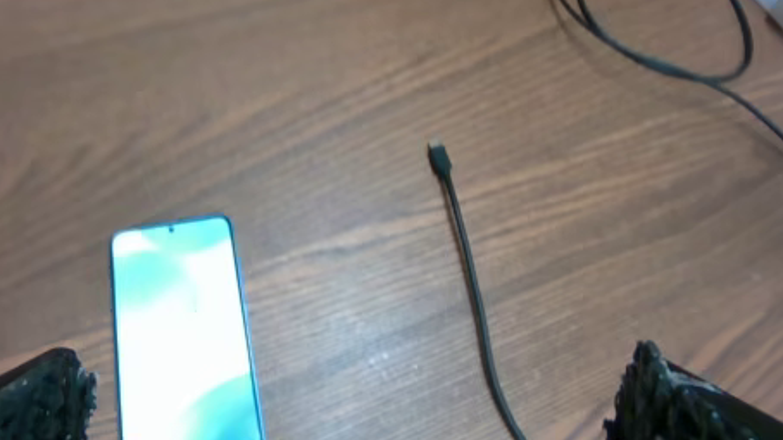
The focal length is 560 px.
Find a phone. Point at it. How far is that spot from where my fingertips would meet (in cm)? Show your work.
Where the fingertips would meet: at (358, 380), depth ~ 9.5 cm
Phone: at (187, 387), depth ~ 31.3 cm
Ahead = object depth - fingertip depth = 31.3 - 9.5 = 21.8 cm
Right of the fingertips ~ -9.8 cm
Down from the fingertips ~ 8.1 cm
Total distance = sqrt(ahead**2 + right**2 + down**2) = sqrt(21.8**2 + (-9.8)**2 + 8.1**2) = 25.2 cm
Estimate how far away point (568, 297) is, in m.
0.382
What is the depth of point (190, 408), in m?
0.308
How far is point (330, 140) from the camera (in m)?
0.409
